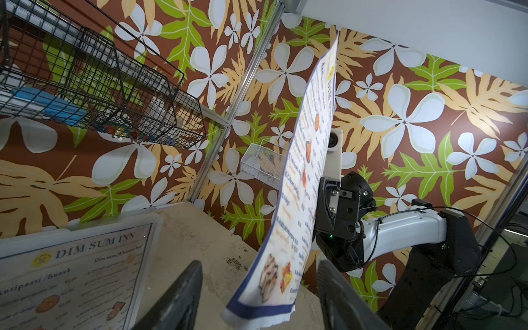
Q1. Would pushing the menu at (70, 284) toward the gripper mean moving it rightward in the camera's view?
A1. Yes

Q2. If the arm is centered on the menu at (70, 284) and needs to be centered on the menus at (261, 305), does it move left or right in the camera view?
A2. Right

